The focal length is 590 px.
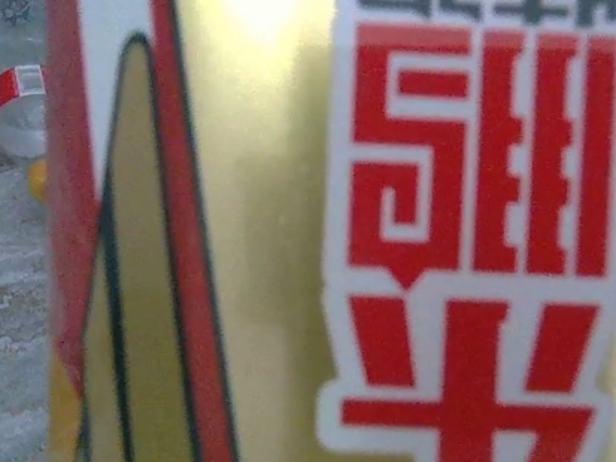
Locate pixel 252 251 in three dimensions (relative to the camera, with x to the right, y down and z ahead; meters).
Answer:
(-0.005, 0.002, 0.051)

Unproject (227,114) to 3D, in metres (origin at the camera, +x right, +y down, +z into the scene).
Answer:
(-0.007, -0.010, 0.051)

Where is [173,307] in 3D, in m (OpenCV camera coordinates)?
(-0.012, 0.007, 0.052)

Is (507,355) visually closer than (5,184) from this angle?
Yes

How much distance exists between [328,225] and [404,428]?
1.8 cm

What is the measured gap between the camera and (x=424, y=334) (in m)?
0.049

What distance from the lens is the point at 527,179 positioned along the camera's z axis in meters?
0.047

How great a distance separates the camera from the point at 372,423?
4.9 cm

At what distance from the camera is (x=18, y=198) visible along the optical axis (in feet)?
1.399

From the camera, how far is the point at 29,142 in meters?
0.418

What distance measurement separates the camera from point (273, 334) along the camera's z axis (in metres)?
0.050

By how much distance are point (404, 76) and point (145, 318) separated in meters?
0.031

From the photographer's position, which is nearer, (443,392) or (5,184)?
(443,392)

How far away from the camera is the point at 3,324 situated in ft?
1.186

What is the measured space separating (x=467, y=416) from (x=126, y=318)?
0.031m

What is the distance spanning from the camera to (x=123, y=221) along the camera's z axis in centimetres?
5.3

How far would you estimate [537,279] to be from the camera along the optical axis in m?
0.048

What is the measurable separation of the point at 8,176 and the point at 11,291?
10.1cm

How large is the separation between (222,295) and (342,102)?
1.9cm

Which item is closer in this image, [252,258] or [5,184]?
[252,258]

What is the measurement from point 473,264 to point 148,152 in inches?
1.17
